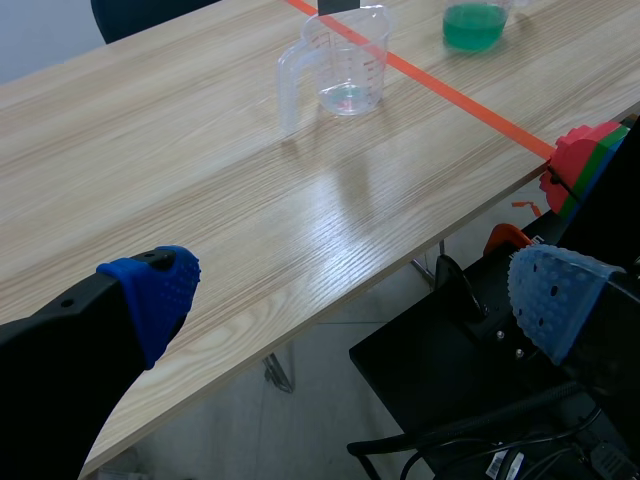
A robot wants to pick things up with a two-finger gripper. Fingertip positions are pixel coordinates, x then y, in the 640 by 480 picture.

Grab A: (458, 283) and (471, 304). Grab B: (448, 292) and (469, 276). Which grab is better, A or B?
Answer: B

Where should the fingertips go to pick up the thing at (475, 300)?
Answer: [[439, 291], [473, 272]]

